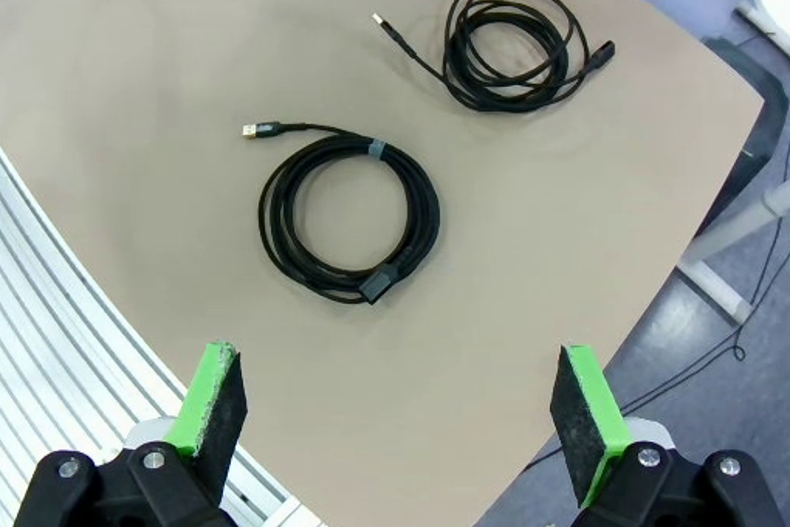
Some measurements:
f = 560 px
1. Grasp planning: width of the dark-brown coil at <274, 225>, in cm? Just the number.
15.5
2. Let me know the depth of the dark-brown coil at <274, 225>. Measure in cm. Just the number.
46.3
